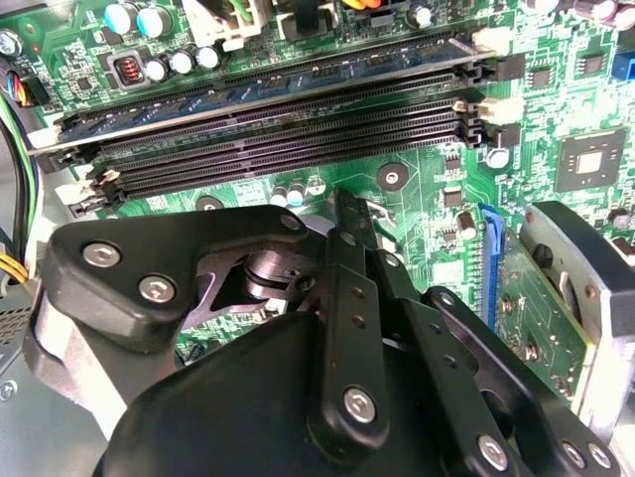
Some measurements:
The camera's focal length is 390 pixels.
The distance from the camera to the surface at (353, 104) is 137 millimetres.
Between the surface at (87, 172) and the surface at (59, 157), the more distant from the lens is the surface at (87, 172).
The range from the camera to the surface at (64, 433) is 146 millimetres.
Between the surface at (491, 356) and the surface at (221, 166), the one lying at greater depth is the surface at (221, 166).
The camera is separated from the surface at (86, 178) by 143 millimetres.
